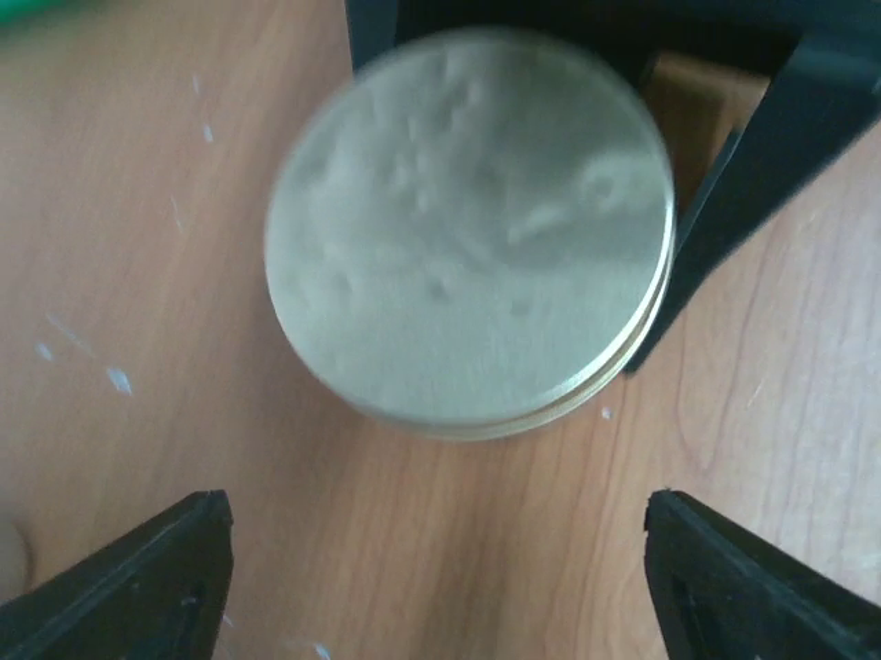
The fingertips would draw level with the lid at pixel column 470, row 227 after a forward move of 3.1cm.
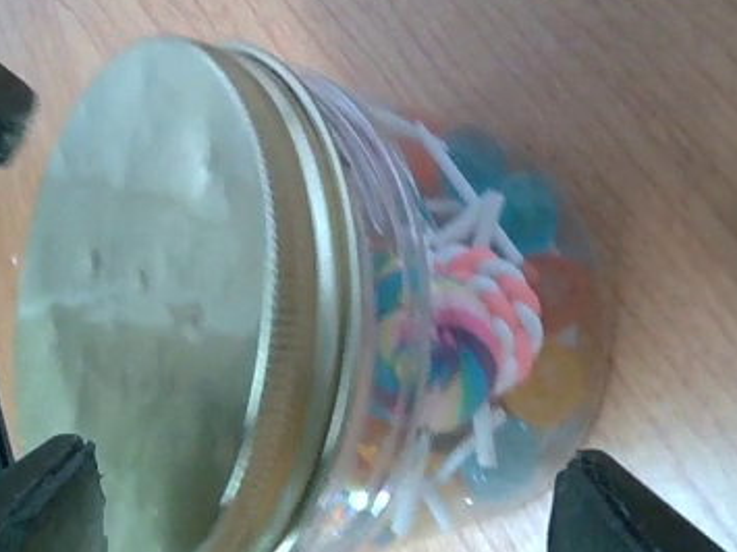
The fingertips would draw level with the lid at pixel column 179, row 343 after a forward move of 1.2cm.
